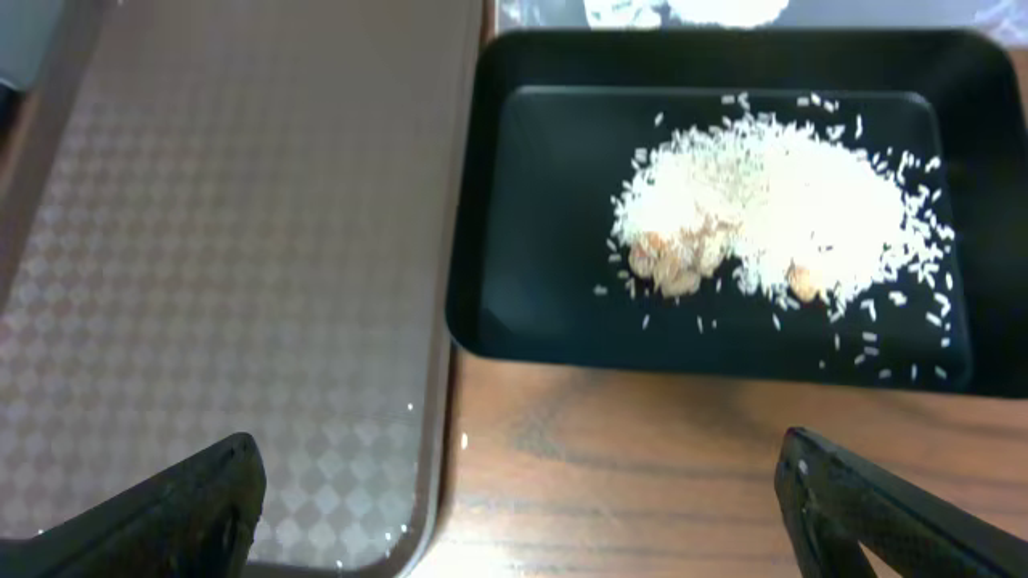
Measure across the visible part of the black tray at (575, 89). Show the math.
True size ≈ 18.3 cm
Edges: (735, 375), (758, 32)
Apparent size = √((758 − 735)² + (375 − 32)²) = 344 px
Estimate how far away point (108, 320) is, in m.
0.309
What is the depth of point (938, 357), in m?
0.258
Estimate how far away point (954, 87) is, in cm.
27.9
